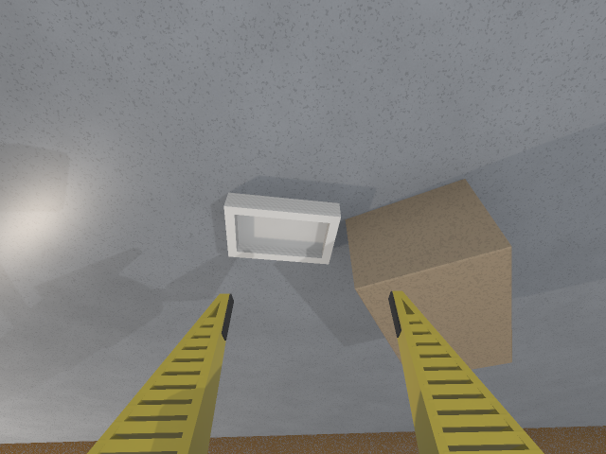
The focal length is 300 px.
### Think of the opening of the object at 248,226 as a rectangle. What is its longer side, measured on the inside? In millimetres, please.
66

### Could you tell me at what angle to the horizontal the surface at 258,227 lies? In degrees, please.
0

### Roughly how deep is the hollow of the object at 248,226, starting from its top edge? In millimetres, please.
9

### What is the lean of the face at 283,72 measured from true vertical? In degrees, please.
90

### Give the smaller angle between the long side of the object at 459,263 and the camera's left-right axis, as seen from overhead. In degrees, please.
64

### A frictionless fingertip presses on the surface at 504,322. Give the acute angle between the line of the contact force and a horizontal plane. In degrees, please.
90

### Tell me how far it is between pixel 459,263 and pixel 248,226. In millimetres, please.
143

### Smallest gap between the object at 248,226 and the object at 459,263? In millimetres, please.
7

